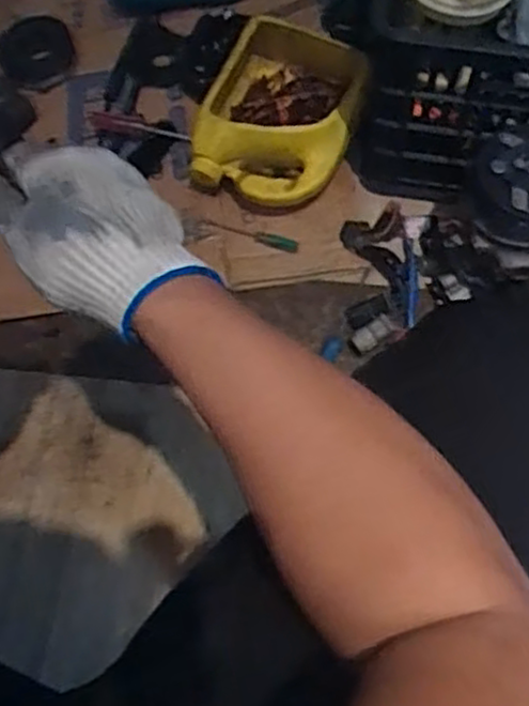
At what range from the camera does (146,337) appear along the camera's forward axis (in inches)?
14.71

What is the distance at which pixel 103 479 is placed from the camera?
0.85m

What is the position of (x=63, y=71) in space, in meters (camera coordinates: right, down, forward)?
(-0.264, -0.371, 0.987)

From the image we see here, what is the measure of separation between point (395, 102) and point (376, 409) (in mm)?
552

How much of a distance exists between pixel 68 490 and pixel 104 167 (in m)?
0.53

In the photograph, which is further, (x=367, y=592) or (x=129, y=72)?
(x=129, y=72)

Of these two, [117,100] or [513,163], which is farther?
[117,100]

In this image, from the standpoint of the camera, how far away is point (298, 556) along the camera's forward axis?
1.115 ft

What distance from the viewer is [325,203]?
0.94 meters

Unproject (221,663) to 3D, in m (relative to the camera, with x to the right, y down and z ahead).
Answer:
(-0.023, 0.166, 0.429)

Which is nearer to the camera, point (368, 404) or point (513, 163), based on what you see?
point (368, 404)

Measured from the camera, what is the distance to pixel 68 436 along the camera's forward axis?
2.843 feet

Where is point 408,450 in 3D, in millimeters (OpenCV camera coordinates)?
(64, 43, 343)

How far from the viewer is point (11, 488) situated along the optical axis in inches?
33.42

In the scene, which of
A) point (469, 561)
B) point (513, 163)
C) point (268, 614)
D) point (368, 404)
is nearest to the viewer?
point (469, 561)

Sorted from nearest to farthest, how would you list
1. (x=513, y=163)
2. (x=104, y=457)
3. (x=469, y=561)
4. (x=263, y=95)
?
1. (x=469, y=561)
2. (x=513, y=163)
3. (x=104, y=457)
4. (x=263, y=95)

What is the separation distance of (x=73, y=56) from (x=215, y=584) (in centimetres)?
76.9

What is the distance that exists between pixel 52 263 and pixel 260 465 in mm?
144

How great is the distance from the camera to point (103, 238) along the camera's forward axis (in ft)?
1.24

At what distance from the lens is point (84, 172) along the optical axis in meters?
0.39

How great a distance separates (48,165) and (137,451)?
1.696ft

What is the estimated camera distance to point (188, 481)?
2.766ft

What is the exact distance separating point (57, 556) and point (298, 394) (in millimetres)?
555
